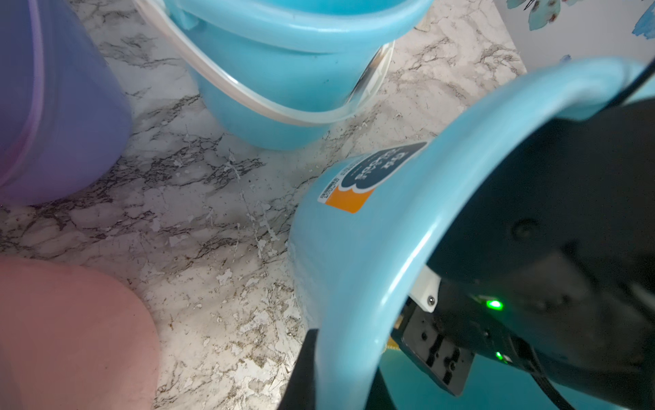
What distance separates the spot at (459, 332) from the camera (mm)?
About 137 millimetres from the camera.
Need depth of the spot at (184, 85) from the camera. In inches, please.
Depth: 10.4 inches.
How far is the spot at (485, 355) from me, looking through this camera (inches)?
Close to 5.2 inches.
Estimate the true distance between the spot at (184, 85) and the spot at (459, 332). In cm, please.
Close to 34.2 centimetres.
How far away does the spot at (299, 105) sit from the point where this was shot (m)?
That's 0.161 metres.
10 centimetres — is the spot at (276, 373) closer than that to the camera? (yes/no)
no
